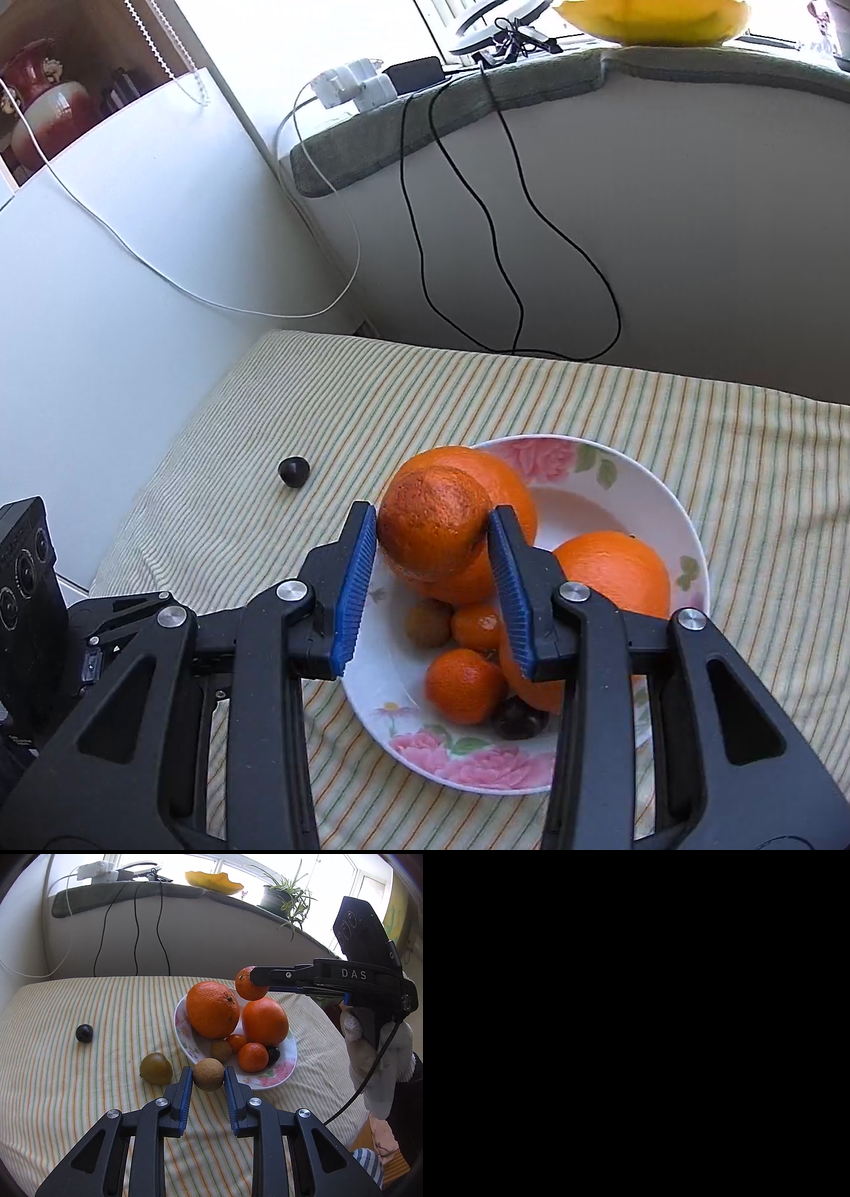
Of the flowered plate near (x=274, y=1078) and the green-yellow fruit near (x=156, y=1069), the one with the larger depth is the flowered plate.
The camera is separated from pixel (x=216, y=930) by 0.402 metres.
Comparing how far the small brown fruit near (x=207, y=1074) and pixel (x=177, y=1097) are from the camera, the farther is the small brown fruit near (x=207, y=1074).
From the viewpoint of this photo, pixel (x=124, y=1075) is 0.153 metres away.
